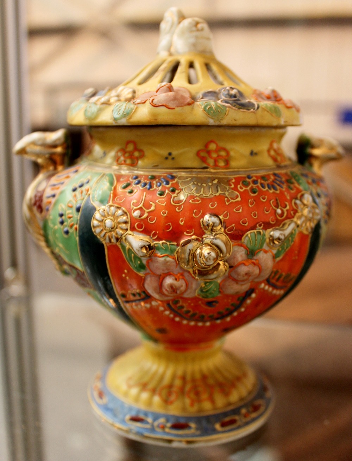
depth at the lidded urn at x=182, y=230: 28.6 cm.
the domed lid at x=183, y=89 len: 8.4 cm.
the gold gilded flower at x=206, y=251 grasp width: 2.4 cm.
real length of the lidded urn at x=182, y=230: 17.3 cm.
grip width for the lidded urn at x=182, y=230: 11.7 cm.
